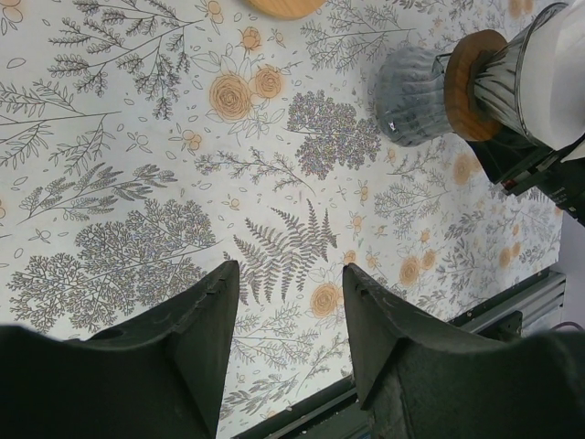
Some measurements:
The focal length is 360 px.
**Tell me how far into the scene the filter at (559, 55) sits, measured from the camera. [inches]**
10.0

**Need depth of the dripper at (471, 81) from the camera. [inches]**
12.7

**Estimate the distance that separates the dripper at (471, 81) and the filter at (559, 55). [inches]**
2.9

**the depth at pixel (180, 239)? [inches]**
12.1

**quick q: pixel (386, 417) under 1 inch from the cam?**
no

